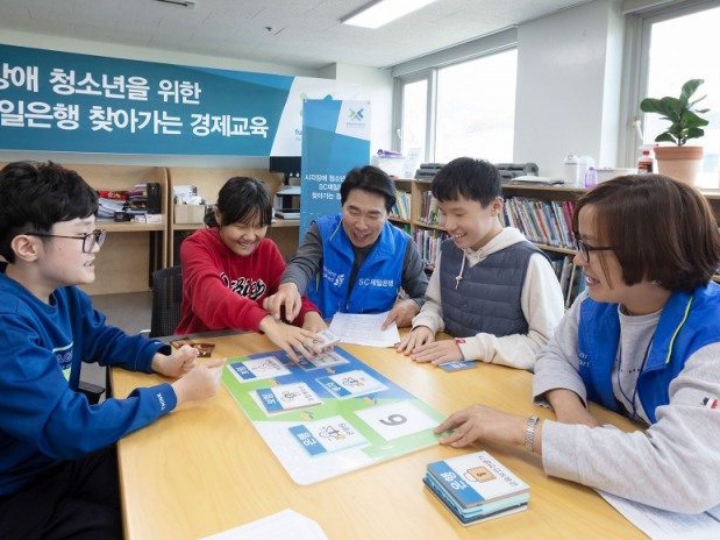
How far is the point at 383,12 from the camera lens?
410 centimetres

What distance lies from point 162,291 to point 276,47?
151 inches

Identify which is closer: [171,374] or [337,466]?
[337,466]

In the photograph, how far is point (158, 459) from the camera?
3.36 ft

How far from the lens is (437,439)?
3.68 feet

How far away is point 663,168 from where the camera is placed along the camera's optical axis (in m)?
2.85

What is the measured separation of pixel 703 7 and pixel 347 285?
2.86 m

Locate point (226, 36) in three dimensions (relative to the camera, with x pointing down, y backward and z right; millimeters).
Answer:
(-2131, -4962, -1224)

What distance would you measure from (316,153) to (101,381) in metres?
2.53

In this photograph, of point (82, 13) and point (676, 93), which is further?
point (82, 13)

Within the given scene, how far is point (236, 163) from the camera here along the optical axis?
19.6ft

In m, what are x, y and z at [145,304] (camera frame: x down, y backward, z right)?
(0.33, -5.16, -2.05)

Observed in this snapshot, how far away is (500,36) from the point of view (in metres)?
4.64

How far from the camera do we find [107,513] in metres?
1.15

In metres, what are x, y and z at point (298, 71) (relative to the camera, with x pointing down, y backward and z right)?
(-2.29, -6.31, -0.72)

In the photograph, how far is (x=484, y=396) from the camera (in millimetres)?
1372

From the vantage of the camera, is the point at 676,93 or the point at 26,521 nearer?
the point at 26,521

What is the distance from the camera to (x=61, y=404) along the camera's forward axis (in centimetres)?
103

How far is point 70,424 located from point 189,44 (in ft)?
16.7

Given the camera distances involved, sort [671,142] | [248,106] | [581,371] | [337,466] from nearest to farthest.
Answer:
[337,466]
[581,371]
[671,142]
[248,106]

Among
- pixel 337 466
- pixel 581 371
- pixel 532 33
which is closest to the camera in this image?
pixel 337 466

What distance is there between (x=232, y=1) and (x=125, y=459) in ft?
12.3

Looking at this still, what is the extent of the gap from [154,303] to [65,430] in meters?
1.28
